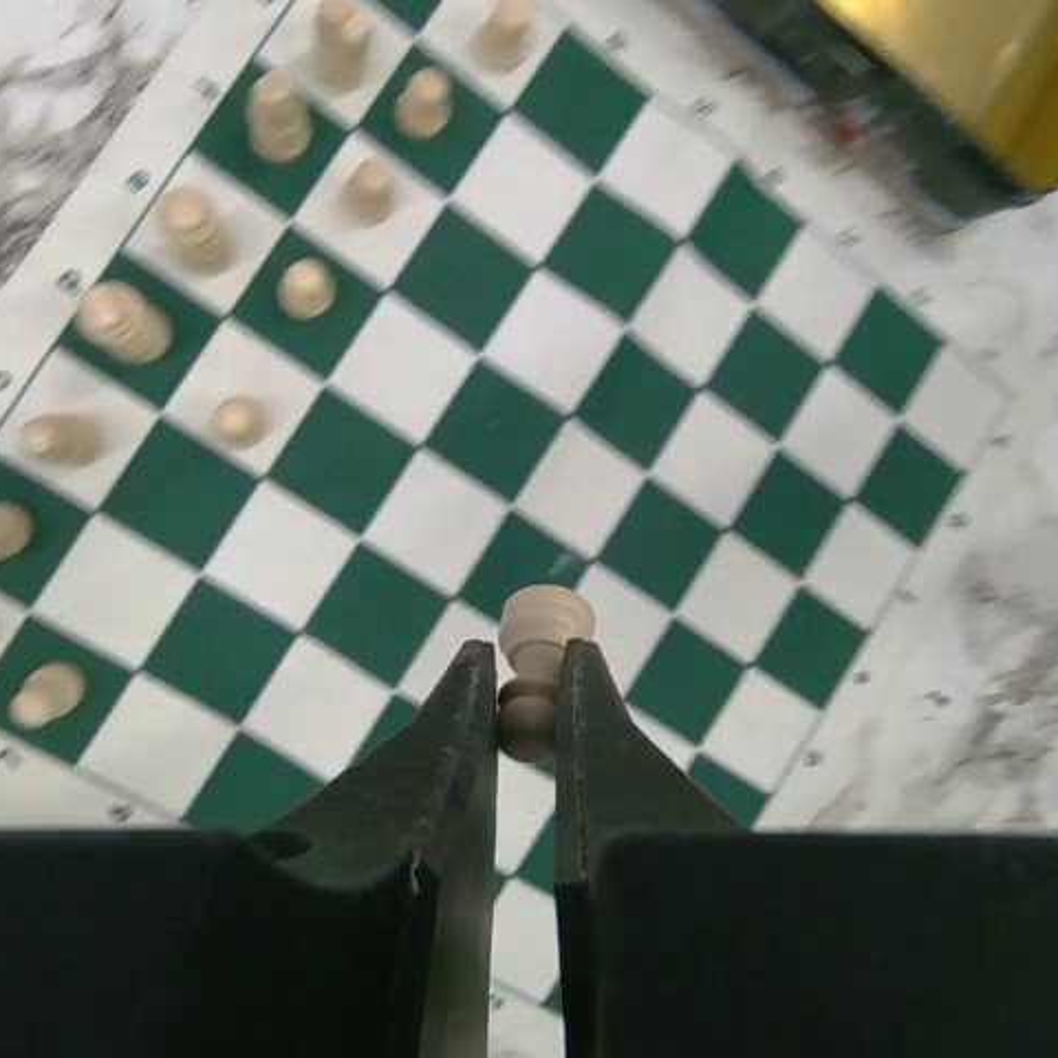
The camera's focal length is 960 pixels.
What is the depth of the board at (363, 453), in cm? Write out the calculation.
Physical size ≈ 31.4 cm
Endpoints: (45, 237), (800, 749)
Apparent size = sqrt((800 - 45)^2 + (749 - 237)^2) = 912 px
Depth = focal length * physical size / apparent size = 960 * 31.4 / 912 = 33.1 cm
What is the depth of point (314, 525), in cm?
31.6
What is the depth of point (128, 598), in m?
0.304
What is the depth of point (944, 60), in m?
0.358
